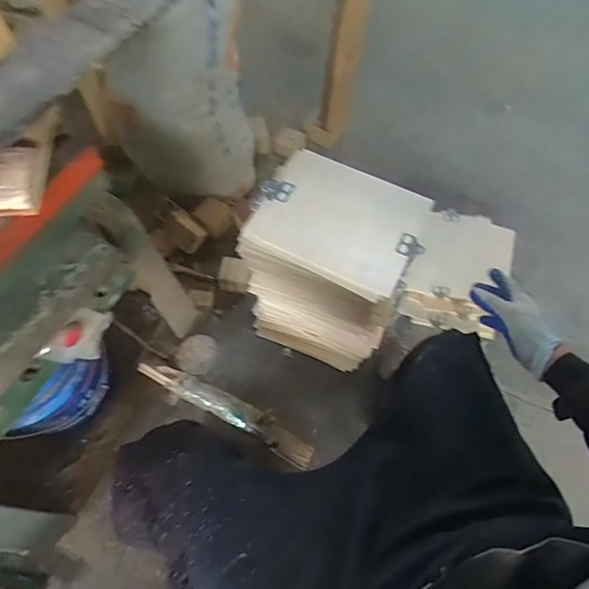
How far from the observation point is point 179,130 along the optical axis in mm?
1323

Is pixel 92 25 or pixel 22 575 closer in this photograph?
pixel 92 25

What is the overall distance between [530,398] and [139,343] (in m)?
1.120

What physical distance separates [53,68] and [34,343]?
336 millimetres

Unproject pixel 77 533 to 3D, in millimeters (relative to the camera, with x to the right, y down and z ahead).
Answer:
(-539, 593, 1109)

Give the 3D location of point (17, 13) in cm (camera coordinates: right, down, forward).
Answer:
(-97.1, -98.4, 157.1)

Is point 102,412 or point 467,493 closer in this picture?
point 467,493

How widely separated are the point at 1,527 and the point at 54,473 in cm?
29.1

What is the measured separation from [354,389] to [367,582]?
2.591ft

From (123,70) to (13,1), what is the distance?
749mm

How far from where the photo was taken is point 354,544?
1.825 ft

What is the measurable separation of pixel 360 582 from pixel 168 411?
0.795 m

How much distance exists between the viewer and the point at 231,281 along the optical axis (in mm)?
1363

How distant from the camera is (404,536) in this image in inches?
21.33

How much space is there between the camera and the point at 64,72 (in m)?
0.530

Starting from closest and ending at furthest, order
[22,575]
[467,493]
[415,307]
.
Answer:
[467,493]
[22,575]
[415,307]

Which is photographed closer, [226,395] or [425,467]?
[425,467]

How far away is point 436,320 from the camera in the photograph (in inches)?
54.47

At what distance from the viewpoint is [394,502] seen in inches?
22.89

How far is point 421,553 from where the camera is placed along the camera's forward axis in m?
0.520

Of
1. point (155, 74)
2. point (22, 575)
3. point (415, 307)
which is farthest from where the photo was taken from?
point (415, 307)

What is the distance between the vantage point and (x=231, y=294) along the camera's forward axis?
1.421 m

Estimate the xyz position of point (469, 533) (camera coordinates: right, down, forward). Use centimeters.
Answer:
(21.0, 28.6, 53.6)
